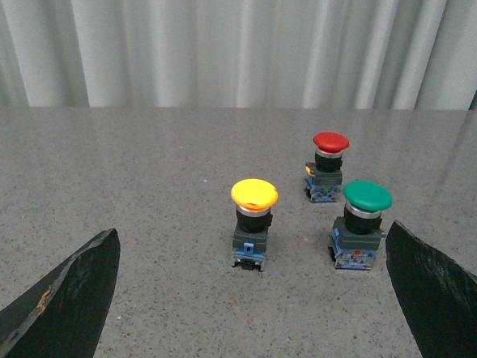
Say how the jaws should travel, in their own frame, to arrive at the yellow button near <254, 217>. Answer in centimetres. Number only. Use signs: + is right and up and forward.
2.1, -9.5, 12.8
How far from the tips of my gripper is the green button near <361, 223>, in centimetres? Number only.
20.1
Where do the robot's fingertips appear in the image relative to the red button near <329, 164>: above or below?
below
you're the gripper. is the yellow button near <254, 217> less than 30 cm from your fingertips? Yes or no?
yes
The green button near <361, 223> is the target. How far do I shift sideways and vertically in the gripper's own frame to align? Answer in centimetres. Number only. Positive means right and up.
11.1, -10.4
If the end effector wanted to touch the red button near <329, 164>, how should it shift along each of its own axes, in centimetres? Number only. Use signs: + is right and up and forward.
11.4, -10.5, 23.2
